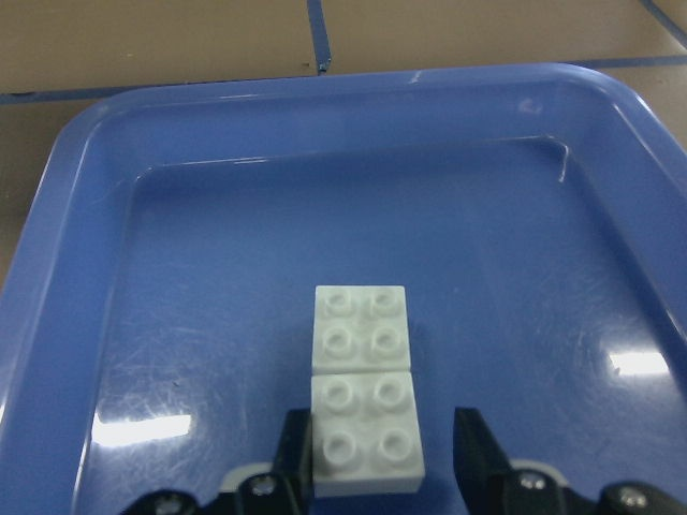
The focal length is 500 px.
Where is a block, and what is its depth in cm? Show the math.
Pixel: (361, 321)
Edge pixels: (313, 329), (407, 329)
Size in the image = 407 − 313 = 94 px
Actual size ≈ 3.2 cm
Depth = focal length × actual size / size in the image = 500 × 3.2 / 94 = 17.0 cm
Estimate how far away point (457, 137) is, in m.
0.256
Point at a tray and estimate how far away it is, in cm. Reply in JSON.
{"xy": [516, 193], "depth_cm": 23.6}
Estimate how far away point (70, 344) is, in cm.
17.5
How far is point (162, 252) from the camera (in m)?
0.213
